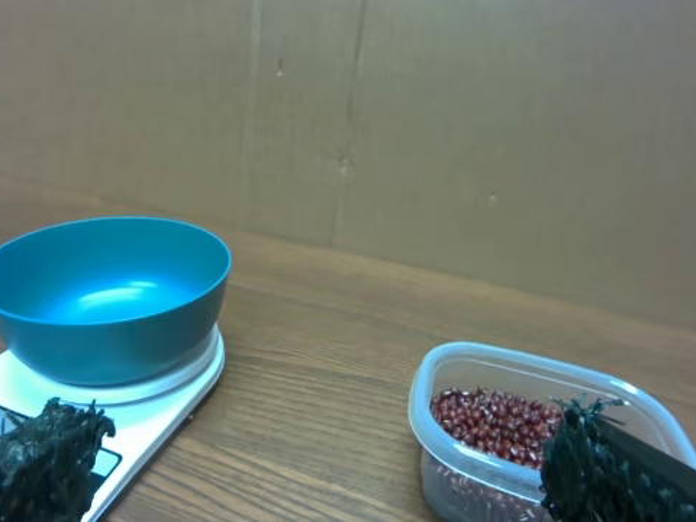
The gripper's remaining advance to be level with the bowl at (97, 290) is 0.273 meters.
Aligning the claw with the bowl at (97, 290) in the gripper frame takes 0.195 meters left and 0.117 meters down.
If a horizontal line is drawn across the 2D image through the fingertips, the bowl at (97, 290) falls above it.
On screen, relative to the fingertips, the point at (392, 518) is lower.
